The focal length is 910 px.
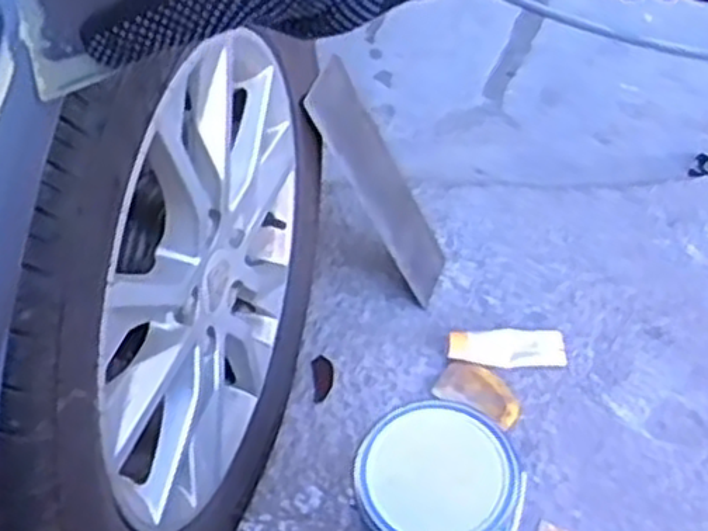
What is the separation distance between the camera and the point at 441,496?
0.831 meters

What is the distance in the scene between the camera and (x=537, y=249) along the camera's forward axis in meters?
1.197

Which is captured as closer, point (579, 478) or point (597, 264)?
point (579, 478)

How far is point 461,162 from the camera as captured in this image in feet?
4.297

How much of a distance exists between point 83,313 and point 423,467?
40.5cm

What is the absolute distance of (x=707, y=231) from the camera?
1206mm

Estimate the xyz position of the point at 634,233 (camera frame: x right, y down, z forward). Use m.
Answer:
(0.377, -0.043, 1.211)

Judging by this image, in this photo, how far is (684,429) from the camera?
1034mm

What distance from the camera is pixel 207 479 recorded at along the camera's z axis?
2.811 ft

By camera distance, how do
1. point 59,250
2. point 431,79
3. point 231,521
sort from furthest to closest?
1. point 431,79
2. point 231,521
3. point 59,250

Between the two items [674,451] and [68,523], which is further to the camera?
[674,451]

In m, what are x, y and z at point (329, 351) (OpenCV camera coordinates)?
(-0.030, 0.105, 1.111)

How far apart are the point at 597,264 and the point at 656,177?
20.1cm

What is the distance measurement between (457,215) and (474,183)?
0.206ft

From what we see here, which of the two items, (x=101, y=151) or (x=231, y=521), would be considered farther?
(x=231, y=521)

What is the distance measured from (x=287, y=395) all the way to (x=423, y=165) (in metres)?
0.447

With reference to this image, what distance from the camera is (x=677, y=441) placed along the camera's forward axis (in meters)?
1.025

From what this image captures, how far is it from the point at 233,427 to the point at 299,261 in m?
0.208

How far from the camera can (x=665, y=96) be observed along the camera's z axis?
4.498 feet

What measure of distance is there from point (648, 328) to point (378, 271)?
0.347 m

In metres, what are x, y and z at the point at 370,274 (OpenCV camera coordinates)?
(0.021, 0.012, 1.173)

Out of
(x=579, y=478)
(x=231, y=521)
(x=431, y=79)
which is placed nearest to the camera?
(x=231, y=521)

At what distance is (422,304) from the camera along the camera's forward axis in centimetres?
114.1
